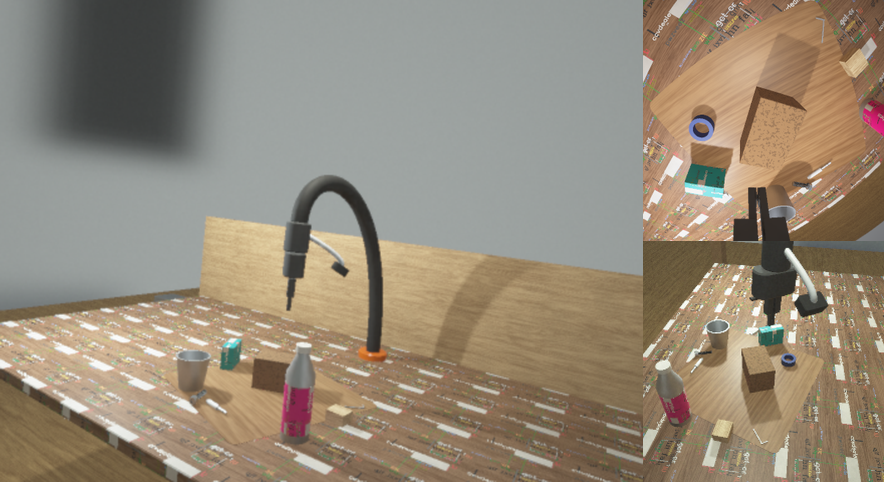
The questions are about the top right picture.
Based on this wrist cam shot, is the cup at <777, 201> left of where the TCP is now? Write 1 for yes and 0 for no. 0
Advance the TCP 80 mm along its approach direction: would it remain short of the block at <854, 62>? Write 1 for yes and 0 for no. 1
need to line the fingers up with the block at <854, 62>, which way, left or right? right
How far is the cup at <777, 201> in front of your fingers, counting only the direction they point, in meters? 0.131 m
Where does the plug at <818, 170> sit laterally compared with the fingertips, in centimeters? right: 16.9 cm
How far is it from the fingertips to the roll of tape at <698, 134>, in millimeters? 207 mm
